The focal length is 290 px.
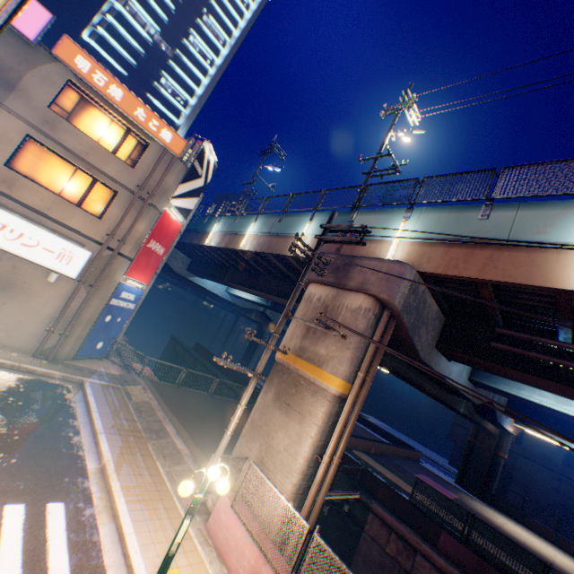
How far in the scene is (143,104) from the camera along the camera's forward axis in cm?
1398

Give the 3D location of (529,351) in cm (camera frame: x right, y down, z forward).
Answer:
(773, 204, 915)

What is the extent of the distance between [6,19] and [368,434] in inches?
1507

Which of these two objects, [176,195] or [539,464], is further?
[539,464]

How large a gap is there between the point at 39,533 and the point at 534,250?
1306 cm

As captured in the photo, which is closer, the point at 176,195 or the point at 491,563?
the point at 491,563

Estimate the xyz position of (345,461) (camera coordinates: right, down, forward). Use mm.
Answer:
(3387, 10057, 16547)

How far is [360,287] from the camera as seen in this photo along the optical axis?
963 centimetres

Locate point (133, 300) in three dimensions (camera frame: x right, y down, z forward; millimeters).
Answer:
(-9019, 763, 16828)

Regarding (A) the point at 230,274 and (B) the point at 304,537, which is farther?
(A) the point at 230,274

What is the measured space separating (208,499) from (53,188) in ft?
46.6

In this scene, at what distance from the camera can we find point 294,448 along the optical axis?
8.70m

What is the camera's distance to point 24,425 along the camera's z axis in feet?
28.1

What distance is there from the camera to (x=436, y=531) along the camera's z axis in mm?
12758

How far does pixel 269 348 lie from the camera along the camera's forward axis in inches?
346

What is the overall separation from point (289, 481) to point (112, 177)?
14841 millimetres

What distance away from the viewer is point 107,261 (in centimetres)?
1420

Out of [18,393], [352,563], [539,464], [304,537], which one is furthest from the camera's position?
[539,464]

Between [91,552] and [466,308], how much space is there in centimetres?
1255

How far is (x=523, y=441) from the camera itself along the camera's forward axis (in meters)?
35.6

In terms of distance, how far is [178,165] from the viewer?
15.6 metres

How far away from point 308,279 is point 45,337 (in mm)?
12041

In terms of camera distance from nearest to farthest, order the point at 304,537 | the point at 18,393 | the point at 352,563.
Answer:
the point at 304,537 < the point at 18,393 < the point at 352,563
